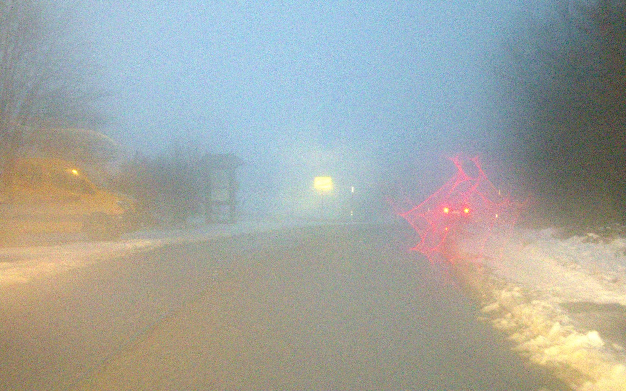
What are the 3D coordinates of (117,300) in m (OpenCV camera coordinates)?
(-2.32, 1.30, 13.42)

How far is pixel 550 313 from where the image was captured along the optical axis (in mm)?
11492

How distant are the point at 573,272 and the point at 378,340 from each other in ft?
23.7

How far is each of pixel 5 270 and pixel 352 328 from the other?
26.3 ft

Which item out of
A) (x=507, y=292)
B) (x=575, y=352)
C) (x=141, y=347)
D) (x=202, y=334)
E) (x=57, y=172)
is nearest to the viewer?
(x=575, y=352)

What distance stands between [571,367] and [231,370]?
2.80 m

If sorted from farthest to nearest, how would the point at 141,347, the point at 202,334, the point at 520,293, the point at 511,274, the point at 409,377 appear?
the point at 511,274, the point at 520,293, the point at 202,334, the point at 141,347, the point at 409,377

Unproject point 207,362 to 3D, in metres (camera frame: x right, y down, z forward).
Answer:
(-0.87, 1.42, 9.35)

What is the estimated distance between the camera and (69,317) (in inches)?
479

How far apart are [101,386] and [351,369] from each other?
210cm

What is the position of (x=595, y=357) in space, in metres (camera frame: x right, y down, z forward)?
(2.25, 1.30, 8.81)

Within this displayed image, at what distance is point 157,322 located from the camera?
11756 mm

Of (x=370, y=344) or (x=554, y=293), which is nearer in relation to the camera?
(x=370, y=344)

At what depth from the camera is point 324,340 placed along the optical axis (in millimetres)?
10579

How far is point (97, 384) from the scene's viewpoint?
806cm

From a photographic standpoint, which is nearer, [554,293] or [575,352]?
[575,352]

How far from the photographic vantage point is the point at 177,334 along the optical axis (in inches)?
432

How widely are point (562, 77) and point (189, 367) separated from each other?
718 centimetres

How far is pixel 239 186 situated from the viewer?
45.1m

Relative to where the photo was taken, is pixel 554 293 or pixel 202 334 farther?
pixel 554 293

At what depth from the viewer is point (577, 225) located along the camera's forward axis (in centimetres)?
3008

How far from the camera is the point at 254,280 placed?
16.9m

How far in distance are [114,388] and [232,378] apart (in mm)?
925
